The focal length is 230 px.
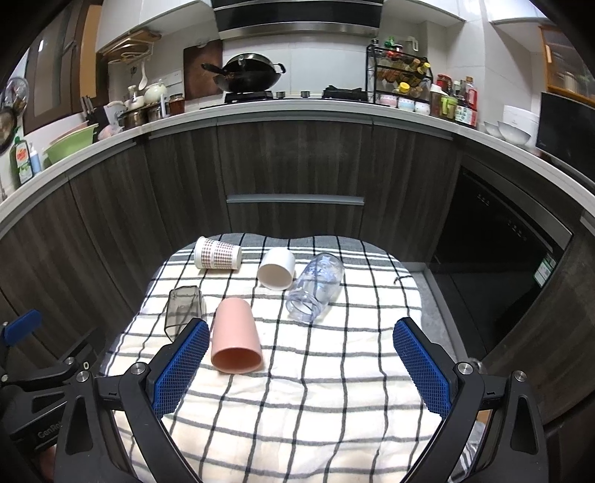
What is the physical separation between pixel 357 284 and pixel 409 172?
63.1cm

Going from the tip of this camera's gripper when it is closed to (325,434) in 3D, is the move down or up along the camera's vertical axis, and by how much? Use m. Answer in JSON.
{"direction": "down", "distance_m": 0.199}

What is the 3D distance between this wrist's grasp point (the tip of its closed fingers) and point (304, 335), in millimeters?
256

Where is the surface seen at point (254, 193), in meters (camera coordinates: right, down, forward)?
(-0.195, -0.262, 0.926)

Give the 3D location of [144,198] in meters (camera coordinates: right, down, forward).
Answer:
(-0.719, -0.261, 0.851)

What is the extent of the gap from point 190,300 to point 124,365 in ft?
0.62

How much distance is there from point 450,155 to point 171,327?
1.09 metres

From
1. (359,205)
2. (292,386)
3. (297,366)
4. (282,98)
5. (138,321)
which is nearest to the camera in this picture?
(292,386)

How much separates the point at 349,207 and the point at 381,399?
0.80m

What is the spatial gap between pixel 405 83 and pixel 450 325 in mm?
1179

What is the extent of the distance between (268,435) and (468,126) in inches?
46.69

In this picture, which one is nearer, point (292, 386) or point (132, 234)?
point (292, 386)

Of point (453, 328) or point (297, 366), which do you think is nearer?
point (297, 366)

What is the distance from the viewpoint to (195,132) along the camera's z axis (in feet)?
2.47

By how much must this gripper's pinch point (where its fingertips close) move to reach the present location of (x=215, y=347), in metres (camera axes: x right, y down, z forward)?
(-0.115, 0.088, 0.145)

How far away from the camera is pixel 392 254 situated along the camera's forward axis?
1.08 meters

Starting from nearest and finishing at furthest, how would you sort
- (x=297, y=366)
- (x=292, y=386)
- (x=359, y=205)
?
(x=292, y=386) < (x=297, y=366) < (x=359, y=205)

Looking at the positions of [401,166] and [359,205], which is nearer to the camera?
[401,166]

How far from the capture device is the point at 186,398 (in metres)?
0.26

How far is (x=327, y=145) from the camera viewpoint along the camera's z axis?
78.8 centimetres

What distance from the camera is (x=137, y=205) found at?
0.81 m

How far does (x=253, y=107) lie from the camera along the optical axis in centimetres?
68.3

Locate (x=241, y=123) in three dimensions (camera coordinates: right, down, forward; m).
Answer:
(-0.224, -0.495, 0.741)

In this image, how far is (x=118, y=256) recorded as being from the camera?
70.8 centimetres

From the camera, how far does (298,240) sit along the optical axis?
1.908 ft

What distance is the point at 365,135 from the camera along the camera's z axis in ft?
2.46

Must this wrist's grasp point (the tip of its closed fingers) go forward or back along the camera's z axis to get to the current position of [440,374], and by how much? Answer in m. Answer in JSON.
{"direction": "back", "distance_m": 0.065}
